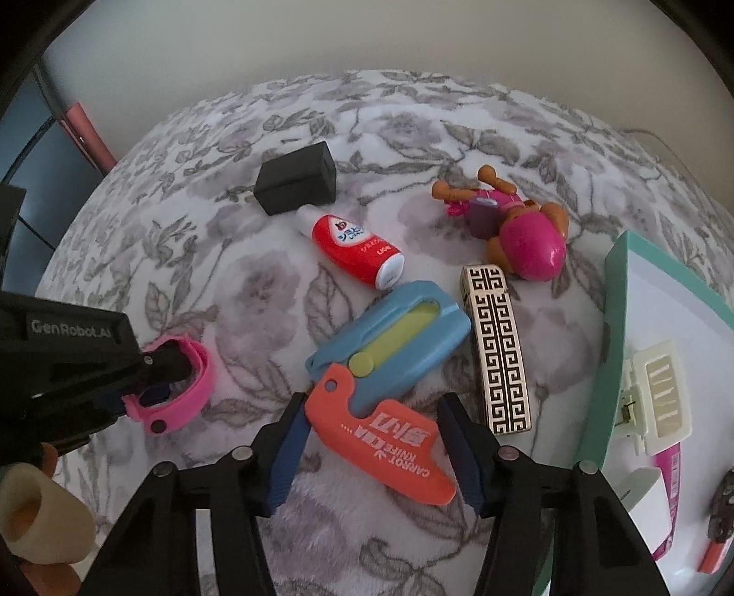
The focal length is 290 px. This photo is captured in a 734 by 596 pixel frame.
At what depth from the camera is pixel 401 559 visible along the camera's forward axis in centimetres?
8.6

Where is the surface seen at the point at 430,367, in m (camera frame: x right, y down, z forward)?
(0.027, 0.029, 0.116)

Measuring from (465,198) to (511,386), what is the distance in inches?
4.04

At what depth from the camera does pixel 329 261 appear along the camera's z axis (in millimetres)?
165

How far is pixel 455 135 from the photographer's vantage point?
0.21 meters

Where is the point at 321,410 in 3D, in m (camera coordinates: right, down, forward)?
(-0.018, 0.044, 0.105)

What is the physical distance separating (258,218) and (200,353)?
10.7 centimetres

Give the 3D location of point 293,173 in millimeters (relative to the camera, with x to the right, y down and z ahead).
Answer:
(-47, -82, 169)

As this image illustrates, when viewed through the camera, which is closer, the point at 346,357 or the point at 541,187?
the point at 346,357

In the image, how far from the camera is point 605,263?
0.14m

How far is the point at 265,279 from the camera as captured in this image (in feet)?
0.55

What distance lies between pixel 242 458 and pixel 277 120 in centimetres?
34.2

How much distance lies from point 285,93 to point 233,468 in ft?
1.49

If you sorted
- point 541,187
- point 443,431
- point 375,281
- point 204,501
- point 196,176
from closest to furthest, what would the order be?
point 204,501 < point 443,431 < point 375,281 < point 541,187 < point 196,176

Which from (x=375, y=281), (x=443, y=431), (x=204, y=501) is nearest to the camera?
(x=204, y=501)

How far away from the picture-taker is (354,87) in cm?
29.5

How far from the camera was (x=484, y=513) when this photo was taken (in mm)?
56

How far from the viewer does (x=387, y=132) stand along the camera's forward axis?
8.56 inches

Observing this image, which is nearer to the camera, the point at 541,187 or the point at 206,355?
the point at 206,355

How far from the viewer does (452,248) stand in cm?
15.6

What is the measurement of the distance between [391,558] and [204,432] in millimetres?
118

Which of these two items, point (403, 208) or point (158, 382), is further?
point (403, 208)

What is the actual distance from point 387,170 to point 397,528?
0.722 feet
